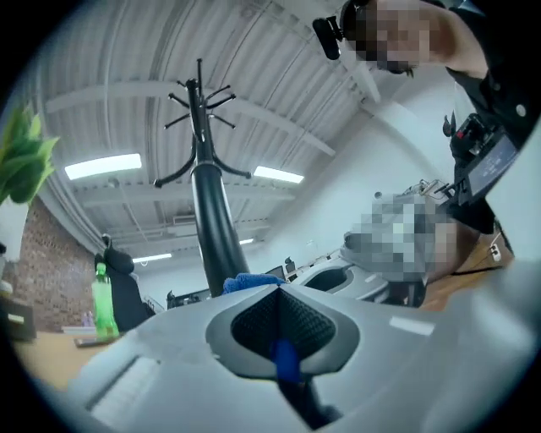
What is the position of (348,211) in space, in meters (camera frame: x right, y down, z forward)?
(1.743, -0.218, 2.797)

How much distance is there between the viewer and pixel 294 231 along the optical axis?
421.3 centimetres

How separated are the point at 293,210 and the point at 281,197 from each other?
737mm

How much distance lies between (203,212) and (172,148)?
237.1 cm

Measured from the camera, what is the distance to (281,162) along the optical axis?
2.890 m

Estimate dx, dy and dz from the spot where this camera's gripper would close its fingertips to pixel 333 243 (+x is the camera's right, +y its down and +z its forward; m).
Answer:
(1.531, 0.540, 3.088)

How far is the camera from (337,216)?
3.030m

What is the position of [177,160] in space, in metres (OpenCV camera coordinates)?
(-1.677, -1.043, 1.747)

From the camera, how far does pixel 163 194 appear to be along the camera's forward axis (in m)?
1.838

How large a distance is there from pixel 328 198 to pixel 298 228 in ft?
4.554

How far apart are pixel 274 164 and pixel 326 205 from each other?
66.90 inches

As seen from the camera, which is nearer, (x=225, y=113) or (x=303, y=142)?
(x=225, y=113)

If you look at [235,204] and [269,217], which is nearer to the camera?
[235,204]

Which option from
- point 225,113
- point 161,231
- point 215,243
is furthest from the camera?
point 161,231

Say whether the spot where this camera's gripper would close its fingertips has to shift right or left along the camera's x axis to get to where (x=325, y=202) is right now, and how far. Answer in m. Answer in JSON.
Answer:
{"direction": "right", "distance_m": 1.307}

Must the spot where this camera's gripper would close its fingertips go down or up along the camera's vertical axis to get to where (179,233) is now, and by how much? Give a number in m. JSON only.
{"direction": "down", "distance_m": 0.288}

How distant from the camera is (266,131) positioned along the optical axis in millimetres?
2054

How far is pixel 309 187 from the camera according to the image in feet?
11.626

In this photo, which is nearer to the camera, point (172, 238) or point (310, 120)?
point (310, 120)

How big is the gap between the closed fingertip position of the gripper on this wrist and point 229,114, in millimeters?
2304

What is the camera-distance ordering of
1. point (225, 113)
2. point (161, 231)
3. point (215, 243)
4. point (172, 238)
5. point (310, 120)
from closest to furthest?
1. point (215, 243)
2. point (225, 113)
3. point (310, 120)
4. point (161, 231)
5. point (172, 238)

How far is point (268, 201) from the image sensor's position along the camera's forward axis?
4.195m

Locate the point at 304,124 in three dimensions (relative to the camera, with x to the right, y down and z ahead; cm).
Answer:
(58.2, -193.2, 216.3)

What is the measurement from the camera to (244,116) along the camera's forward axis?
1655mm

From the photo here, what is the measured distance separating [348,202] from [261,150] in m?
2.283

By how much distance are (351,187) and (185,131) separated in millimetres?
3387

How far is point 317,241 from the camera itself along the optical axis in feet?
11.766
